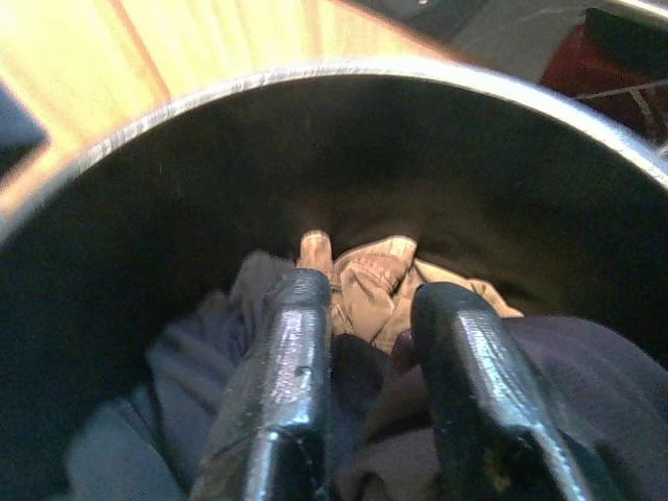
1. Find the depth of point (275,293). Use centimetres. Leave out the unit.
8.3
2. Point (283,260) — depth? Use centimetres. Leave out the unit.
30.0
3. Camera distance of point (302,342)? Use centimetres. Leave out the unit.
6.7
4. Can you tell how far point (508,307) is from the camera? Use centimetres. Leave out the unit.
28.3
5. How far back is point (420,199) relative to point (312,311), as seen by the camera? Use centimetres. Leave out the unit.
19.4
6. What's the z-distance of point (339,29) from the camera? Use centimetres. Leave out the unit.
57.0
